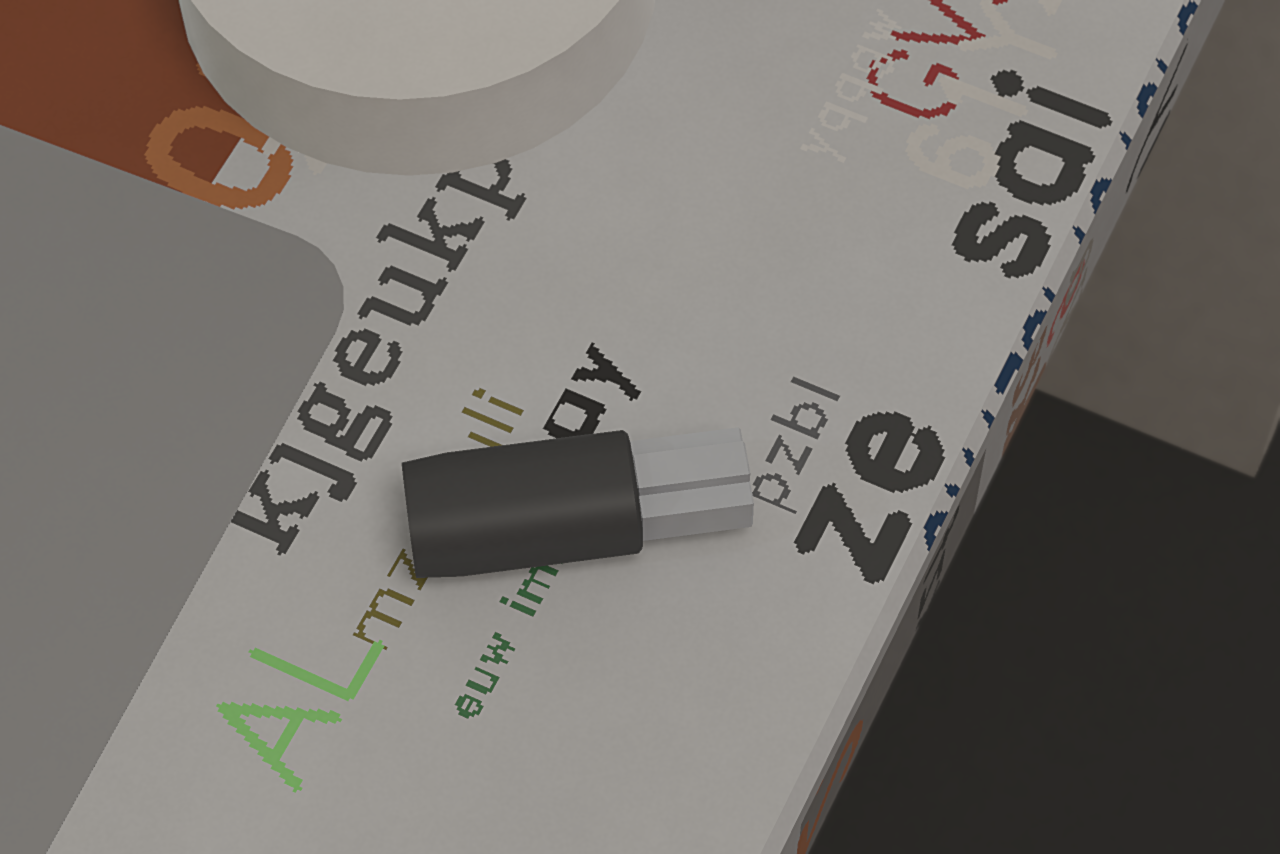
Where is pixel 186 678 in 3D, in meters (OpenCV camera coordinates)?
(-0.059, 0.033, 0.420)

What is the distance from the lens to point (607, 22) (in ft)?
1.48

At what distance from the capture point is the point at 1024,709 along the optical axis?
1078 millimetres

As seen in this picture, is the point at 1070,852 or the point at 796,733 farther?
the point at 1070,852

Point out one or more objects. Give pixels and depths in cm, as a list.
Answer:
- plug (571, 499): 41.7 cm

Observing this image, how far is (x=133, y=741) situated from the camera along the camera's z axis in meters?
0.42

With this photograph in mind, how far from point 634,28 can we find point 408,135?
38 millimetres

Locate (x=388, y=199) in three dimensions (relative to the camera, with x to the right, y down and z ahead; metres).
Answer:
(-0.036, -0.032, 0.456)

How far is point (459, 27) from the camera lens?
1.466 ft

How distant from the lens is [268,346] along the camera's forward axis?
444mm

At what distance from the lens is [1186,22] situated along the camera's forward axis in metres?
0.47

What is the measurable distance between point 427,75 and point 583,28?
0.02 m

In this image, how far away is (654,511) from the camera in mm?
420

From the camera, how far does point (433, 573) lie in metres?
0.42

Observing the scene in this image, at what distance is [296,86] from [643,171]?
0.05 metres

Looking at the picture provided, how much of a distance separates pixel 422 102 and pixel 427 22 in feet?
0.04

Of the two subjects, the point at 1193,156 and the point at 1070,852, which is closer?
the point at 1193,156
